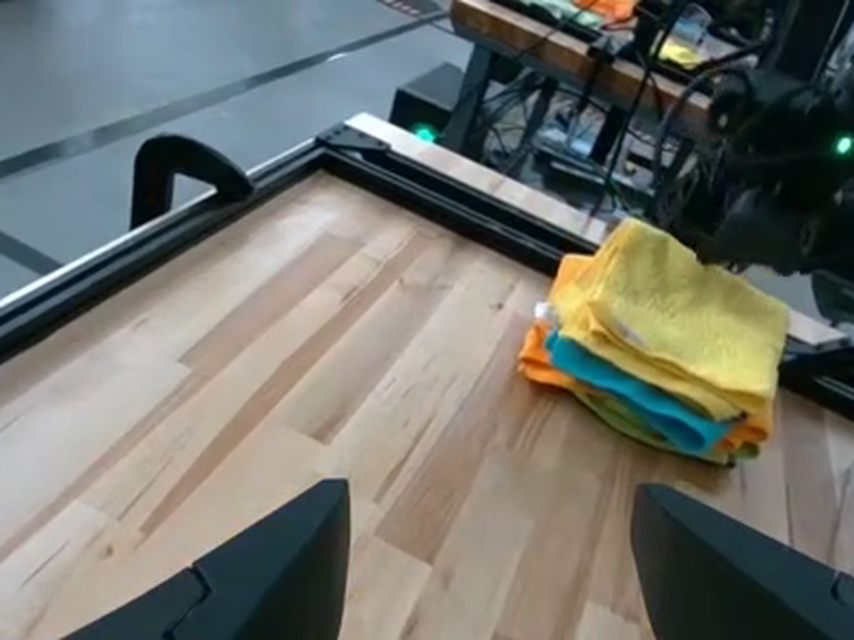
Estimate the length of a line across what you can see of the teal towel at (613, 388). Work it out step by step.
Actual size ≈ 13.5 cm
Opposite edges: (549, 354), (717, 442)
Size in pixels = √((717 − 549)² + (442 − 354)²) = 190 px
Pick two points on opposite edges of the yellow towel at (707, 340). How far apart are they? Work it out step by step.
Actual size ≈ 16.0 cm
Opposite edges: (586, 266), (775, 381)
Size in pixels = √((775 − 586)² + (381 − 266)²) = 221 px
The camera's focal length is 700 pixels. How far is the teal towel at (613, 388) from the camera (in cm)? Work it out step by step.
Depth = focal length × actual size ÷ size in pixels = 700 × 13.5 ÷ 190 = 49.7 cm
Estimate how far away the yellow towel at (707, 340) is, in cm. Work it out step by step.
Depth = focal length × actual size ÷ size in pixels = 700 × 16.0 ÷ 221 = 50.7 cm
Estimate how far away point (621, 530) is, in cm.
46.1
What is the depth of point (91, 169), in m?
2.280
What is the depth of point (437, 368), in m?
0.529
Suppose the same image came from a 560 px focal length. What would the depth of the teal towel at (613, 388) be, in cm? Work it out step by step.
Depth = focal length × actual size ÷ size in pixels = 560 × 13.5 ÷ 190 = 39.8 cm
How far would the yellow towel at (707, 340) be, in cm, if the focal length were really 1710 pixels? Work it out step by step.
Depth = focal length × actual size ÷ size in pixels = 1710 × 16.0 ÷ 221 = 123.8 cm
